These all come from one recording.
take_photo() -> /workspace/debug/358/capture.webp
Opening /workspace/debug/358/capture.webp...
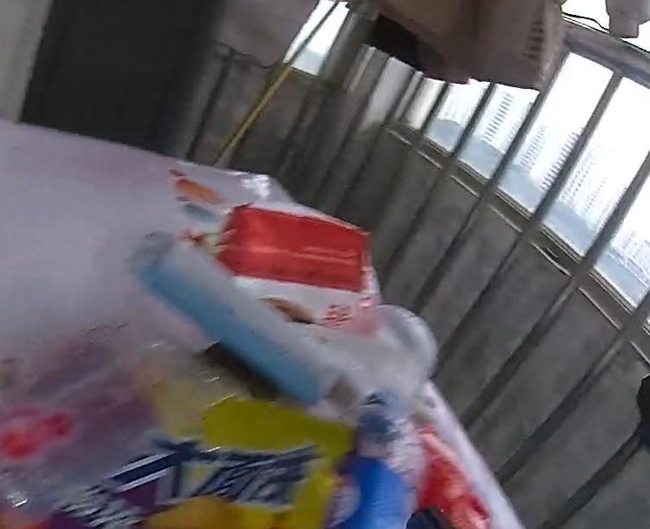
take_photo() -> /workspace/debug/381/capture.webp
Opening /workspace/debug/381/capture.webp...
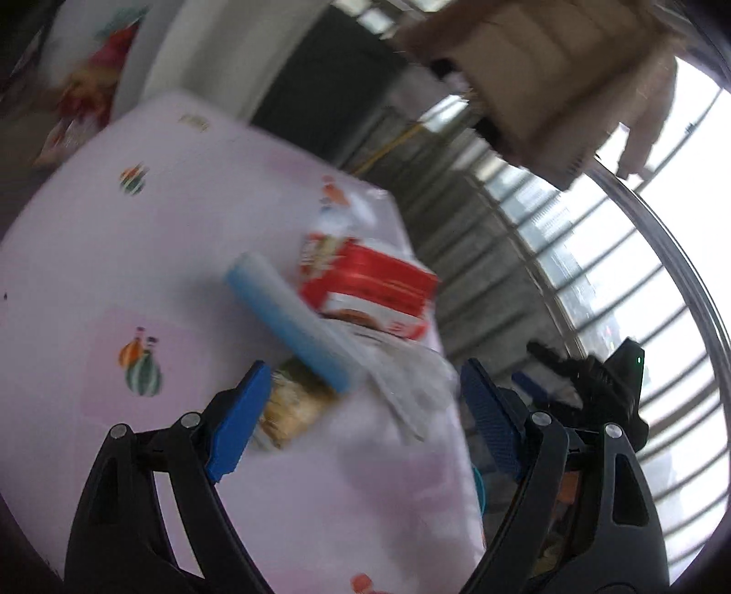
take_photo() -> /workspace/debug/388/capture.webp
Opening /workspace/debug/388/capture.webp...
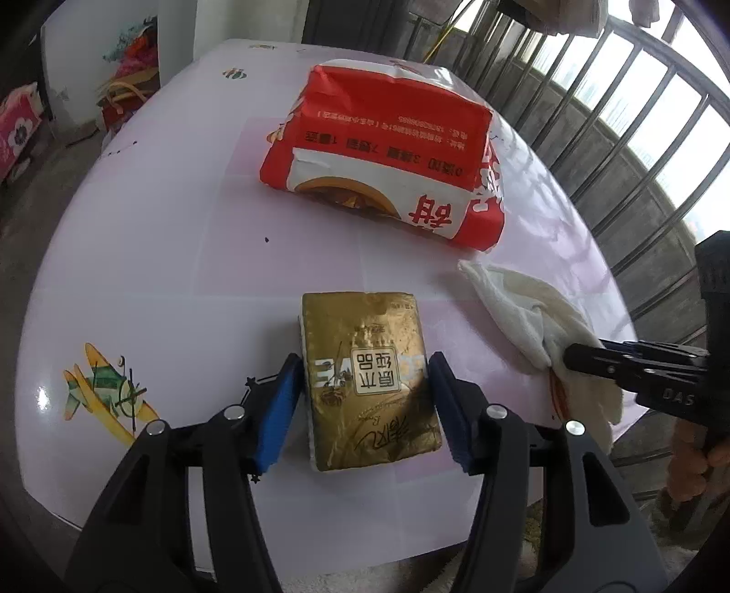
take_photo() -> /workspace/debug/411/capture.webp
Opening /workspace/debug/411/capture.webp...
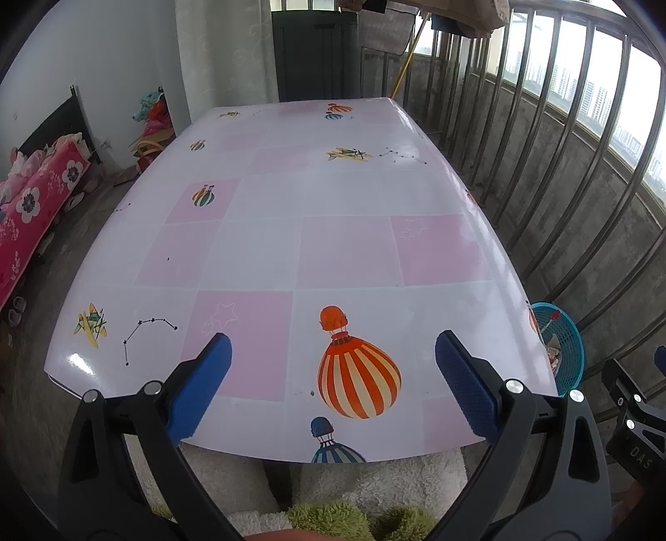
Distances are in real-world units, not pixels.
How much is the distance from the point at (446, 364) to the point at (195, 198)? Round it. 0.36m
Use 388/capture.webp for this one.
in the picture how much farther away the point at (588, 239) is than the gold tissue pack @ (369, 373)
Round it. 0.17m
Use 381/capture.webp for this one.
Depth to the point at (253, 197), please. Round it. 0.34m
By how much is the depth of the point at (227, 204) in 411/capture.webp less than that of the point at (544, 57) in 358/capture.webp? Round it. 0.39m
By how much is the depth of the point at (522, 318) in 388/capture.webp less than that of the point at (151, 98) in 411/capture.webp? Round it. 0.75m
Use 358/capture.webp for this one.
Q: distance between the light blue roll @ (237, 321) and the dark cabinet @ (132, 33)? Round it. 0.83m
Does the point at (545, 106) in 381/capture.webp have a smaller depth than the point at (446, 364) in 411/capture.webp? No
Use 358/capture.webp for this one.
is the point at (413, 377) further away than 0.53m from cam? No
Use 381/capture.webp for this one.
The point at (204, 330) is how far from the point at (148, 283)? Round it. 0.07m
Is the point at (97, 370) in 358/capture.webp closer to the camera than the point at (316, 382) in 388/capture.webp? No
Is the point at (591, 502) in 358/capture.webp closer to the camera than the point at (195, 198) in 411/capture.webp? No
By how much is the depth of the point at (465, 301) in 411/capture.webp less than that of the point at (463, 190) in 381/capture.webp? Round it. 1.05m
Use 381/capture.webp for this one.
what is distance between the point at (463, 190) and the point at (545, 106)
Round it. 0.77m
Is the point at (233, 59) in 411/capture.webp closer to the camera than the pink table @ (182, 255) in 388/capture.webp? No
